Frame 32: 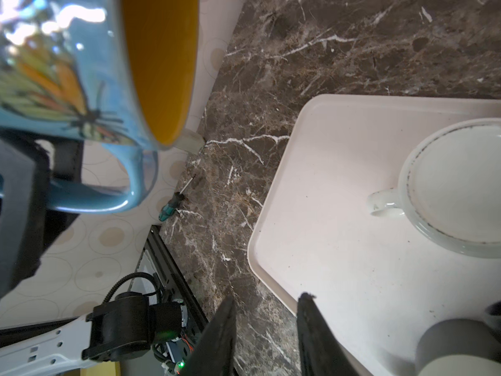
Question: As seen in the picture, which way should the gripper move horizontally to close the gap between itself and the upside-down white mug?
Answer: right

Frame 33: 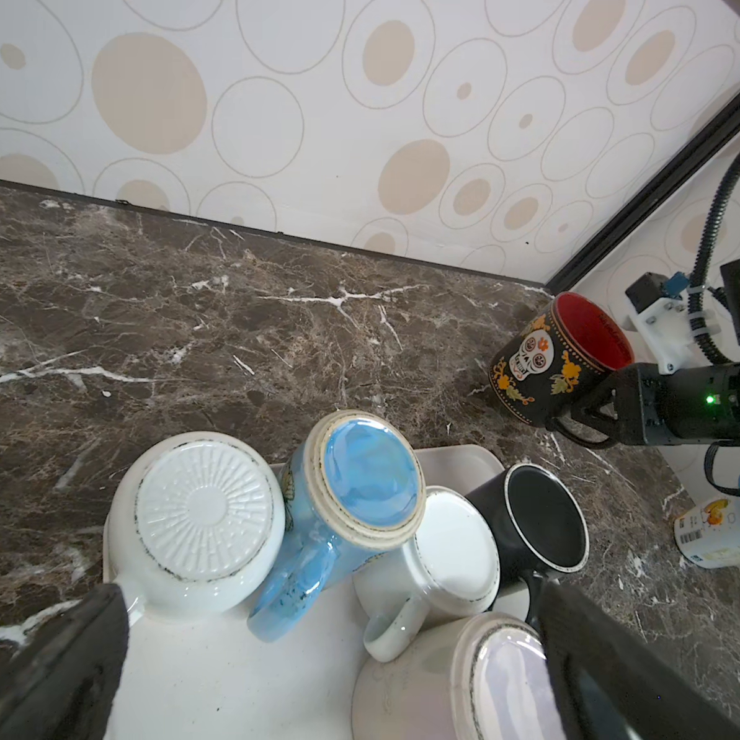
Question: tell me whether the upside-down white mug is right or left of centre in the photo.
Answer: left

